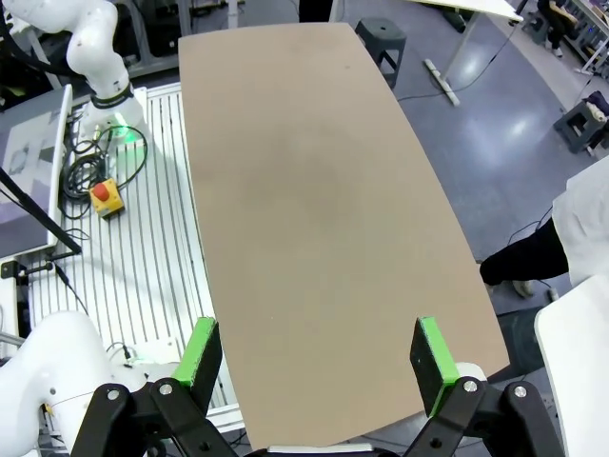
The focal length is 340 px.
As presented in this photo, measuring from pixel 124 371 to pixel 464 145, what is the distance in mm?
2301

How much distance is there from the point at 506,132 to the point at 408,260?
218.0 cm

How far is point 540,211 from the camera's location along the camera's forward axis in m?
2.002

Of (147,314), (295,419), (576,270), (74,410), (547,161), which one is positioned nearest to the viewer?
(74,410)

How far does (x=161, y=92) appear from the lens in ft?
3.373

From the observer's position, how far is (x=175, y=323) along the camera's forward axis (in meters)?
0.756

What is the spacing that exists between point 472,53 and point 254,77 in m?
2.725

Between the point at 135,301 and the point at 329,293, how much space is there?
0.471 metres

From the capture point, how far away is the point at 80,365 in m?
0.330

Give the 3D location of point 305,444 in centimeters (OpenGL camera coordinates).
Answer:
(-0.1, -38.9, -56.4)

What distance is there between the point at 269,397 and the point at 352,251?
1.129 feet

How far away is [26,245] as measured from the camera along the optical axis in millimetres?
705

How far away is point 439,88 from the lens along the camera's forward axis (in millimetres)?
2325

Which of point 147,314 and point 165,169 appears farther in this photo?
point 165,169

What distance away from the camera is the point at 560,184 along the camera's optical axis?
7.072 feet

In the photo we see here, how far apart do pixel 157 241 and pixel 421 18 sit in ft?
10.590

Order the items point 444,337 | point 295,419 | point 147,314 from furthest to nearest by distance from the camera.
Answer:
point 147,314
point 444,337
point 295,419

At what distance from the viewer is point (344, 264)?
718mm

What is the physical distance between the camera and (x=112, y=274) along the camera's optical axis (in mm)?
777

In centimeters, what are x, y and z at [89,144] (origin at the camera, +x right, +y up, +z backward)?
(-66.2, 28.0, -88.4)

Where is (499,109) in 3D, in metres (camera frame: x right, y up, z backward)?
(1.565, 1.029, -2.362)

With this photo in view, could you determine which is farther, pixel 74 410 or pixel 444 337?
pixel 444 337

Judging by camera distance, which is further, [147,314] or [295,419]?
[147,314]
